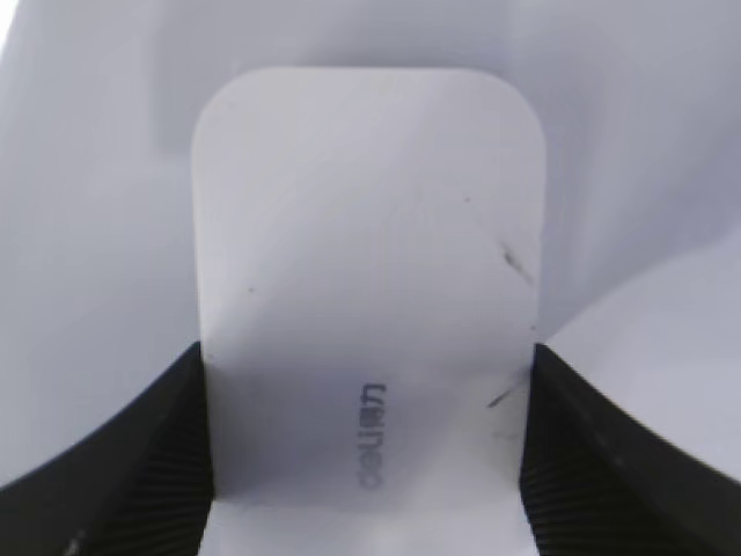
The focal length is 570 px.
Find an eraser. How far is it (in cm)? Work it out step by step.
Location: (364, 265)
Opposite edges: (199, 311), (536, 311)
Apparent size = 536 − 199 = 337 px
Actual size ≈ 6.0 cm
Distance from the camera = focal length × actual size ÷ apparent size = 570 × 6.0 ÷ 337 = 10.1 cm
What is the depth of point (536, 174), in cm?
9.5
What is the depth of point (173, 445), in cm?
8.8
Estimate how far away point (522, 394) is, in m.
0.105
